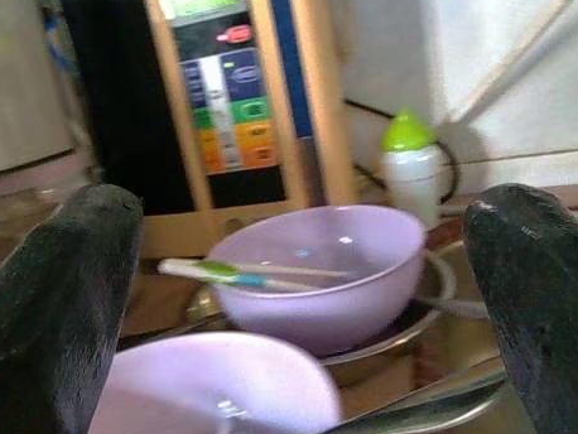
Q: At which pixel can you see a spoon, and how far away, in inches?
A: x=367, y=422, 6.3 inches
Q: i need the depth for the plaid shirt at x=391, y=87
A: This image doesn't seem to have a plaid shirt in it.
